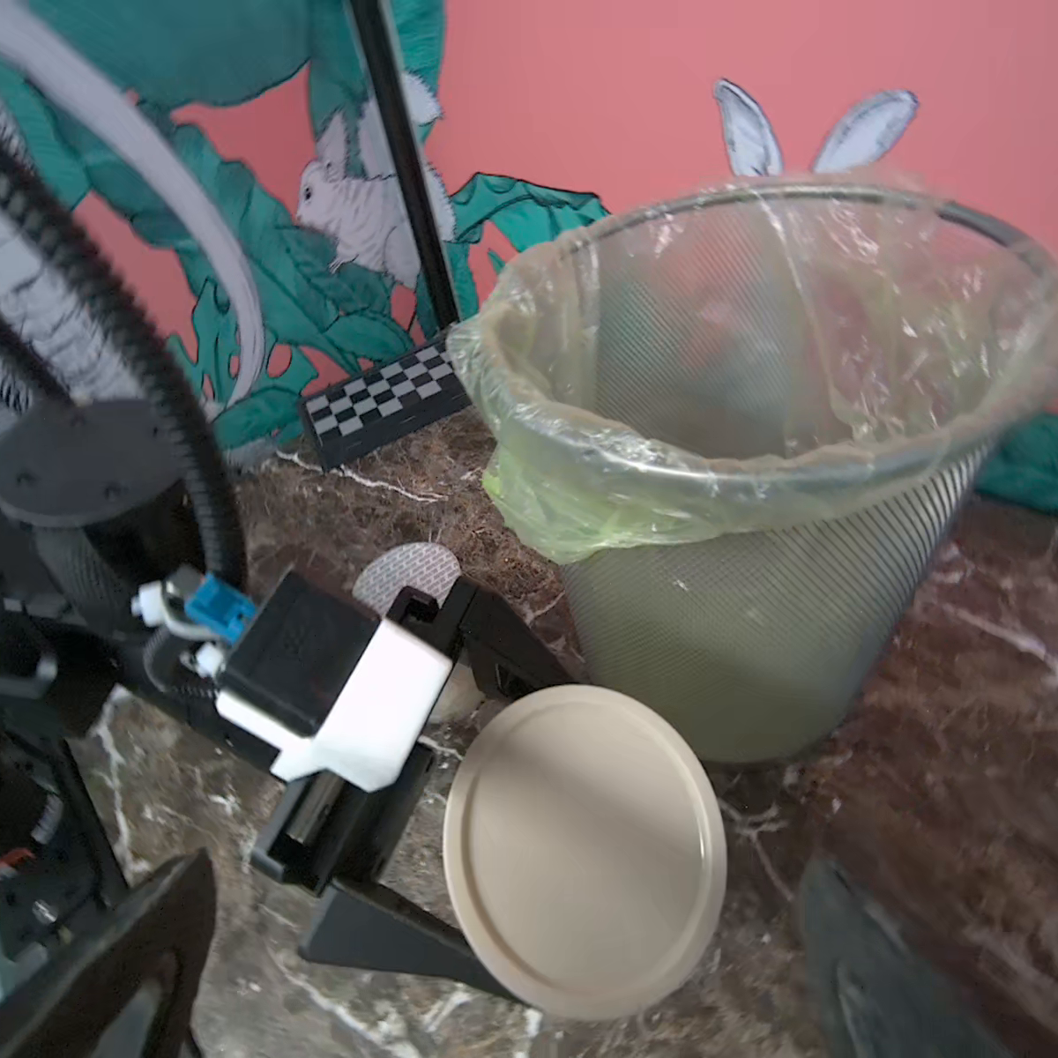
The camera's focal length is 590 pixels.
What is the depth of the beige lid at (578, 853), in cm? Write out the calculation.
True size ≈ 7.9 cm
Endpoints: (442, 853), (727, 853)
Size in pixels = 727 - 442 = 285 px
Distance = focal length · true size / size in pixels = 590 · 7.9 / 285 = 16.4 cm
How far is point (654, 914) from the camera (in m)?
0.158
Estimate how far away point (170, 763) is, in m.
0.523
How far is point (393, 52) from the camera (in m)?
0.746
